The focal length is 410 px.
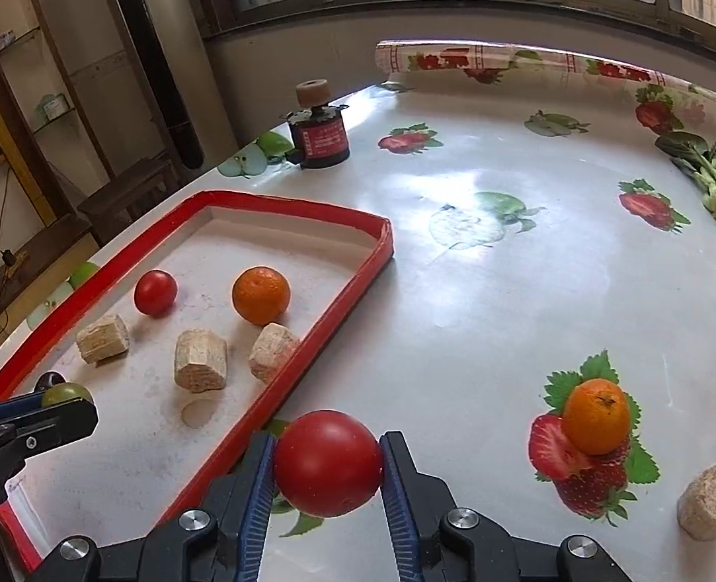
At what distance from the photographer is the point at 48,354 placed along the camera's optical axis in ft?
0.826

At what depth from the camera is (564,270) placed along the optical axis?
10.14 inches

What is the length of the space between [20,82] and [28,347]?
6.469 feet

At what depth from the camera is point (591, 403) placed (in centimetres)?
15.8

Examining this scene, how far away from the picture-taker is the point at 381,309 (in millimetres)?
256

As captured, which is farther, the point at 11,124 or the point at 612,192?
the point at 11,124

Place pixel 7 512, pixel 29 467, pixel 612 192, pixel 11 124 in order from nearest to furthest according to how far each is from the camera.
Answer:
pixel 7 512, pixel 29 467, pixel 612 192, pixel 11 124

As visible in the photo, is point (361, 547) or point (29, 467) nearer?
point (361, 547)

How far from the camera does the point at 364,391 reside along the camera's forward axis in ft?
0.701

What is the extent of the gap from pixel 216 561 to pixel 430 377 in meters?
0.167

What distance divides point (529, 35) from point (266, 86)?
126.9 cm

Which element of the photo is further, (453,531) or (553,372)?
(553,372)

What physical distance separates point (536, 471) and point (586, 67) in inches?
19.36

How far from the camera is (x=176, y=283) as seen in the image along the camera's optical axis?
0.281 meters

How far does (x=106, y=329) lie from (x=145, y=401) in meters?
0.062

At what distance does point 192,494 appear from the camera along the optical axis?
15.1 centimetres

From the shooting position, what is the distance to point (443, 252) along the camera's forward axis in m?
0.289

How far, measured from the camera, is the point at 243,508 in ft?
0.244

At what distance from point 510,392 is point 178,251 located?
29.6 centimetres

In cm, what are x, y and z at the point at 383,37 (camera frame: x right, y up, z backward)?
(11.6, 97.6, -134.2)

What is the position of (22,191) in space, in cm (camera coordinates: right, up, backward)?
(-162.3, 55.7, -146.3)

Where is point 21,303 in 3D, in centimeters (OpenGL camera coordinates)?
(-139.8, -0.5, -127.6)

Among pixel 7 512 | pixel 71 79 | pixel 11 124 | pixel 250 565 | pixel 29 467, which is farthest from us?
pixel 71 79
